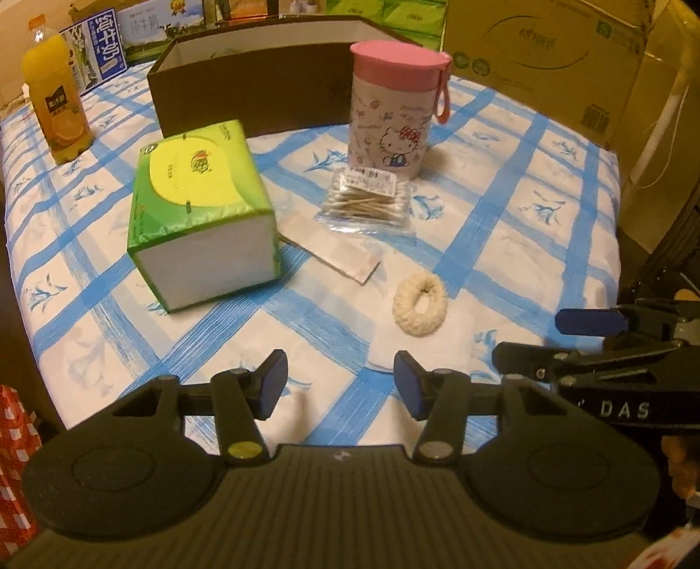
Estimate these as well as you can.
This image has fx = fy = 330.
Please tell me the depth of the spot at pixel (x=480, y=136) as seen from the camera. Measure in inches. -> 16.3 in.
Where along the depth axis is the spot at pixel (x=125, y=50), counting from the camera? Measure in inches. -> 24.9 in.
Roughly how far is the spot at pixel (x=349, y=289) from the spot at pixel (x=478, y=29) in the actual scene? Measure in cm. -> 61.0 cm.
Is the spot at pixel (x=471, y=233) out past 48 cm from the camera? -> No.
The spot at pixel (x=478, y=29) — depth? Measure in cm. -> 46.9 cm.
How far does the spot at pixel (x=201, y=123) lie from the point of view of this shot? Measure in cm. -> 34.3 cm.
